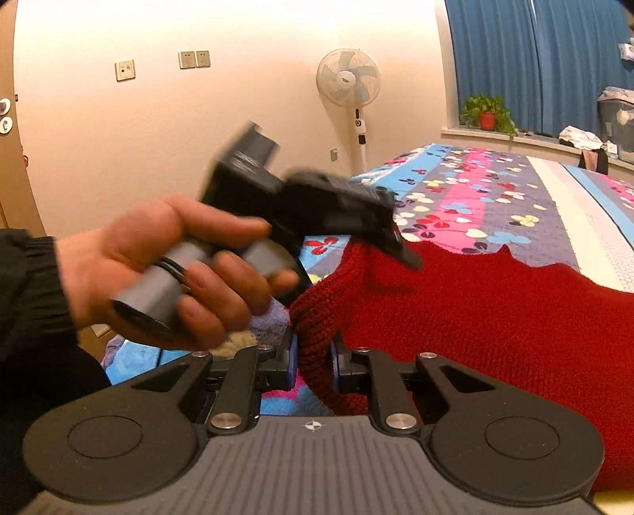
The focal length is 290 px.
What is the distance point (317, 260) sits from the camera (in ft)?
1.538

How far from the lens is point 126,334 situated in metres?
0.148

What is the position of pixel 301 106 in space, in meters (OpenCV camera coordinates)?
(-0.079, -1.021, 1.722)

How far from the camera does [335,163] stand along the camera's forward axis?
7.079 feet

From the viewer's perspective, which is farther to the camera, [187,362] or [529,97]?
[529,97]

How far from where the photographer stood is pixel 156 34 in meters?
0.851

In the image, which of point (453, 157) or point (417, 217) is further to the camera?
point (453, 157)

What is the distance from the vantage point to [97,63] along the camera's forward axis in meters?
0.706

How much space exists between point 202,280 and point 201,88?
1377mm

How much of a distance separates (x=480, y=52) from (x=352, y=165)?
161.2cm

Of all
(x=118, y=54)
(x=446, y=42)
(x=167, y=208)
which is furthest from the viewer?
(x=446, y=42)

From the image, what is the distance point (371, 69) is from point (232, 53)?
910mm

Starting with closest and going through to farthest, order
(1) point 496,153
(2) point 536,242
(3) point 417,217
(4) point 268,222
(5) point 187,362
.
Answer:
(5) point 187,362 → (4) point 268,222 → (2) point 536,242 → (3) point 417,217 → (1) point 496,153

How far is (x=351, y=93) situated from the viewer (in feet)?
5.724

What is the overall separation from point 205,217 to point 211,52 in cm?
144.3

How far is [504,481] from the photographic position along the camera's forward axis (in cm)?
3.4

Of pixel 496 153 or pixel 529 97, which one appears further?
pixel 529 97

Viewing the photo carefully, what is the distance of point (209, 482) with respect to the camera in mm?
39

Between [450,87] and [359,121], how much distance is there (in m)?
0.802

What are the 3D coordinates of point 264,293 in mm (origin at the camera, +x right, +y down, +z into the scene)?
(-29, 16, 171)

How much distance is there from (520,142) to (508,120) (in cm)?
24.7

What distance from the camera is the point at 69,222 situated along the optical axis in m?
0.829

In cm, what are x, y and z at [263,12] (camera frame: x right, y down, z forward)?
(-29.1, -146.1, 124.0)
